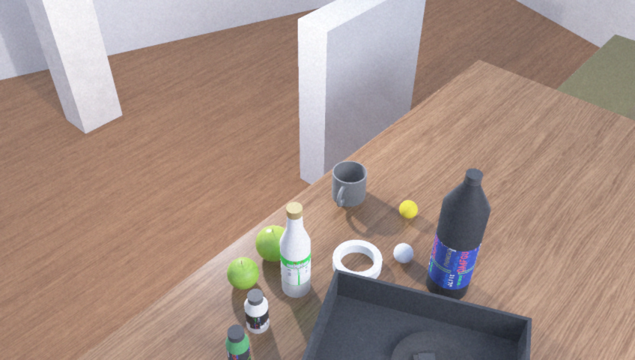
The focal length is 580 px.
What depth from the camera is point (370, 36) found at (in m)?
2.31

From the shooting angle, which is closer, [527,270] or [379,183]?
[527,270]

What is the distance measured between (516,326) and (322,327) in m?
0.37

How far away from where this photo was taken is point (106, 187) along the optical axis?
2.62 metres

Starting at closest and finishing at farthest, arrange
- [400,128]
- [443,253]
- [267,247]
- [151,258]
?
[443,253] < [267,247] < [400,128] < [151,258]

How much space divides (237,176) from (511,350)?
1774 millimetres

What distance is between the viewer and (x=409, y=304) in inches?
45.04

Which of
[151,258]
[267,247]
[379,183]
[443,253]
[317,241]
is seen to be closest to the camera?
[443,253]

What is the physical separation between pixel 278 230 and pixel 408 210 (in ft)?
1.03

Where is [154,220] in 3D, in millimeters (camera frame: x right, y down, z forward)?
(-695, 174, 2462)

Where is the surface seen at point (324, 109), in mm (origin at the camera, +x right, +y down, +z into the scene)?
(28, -279, 2302)

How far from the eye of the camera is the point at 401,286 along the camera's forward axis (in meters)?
1.12

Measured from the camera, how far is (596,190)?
56.92 inches

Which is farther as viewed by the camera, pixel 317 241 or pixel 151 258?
pixel 151 258

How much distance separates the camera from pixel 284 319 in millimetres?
1154

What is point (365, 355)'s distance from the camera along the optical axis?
109.2cm

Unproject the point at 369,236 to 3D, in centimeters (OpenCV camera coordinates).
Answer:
(11.9, 13.0, 132.3)

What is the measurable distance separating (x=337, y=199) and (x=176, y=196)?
1.41 m

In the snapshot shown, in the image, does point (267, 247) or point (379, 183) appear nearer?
point (267, 247)

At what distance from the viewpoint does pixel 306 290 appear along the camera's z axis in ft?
3.92

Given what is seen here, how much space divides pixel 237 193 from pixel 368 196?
50.02 inches

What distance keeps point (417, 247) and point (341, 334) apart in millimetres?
288

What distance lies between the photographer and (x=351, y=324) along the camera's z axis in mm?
1144
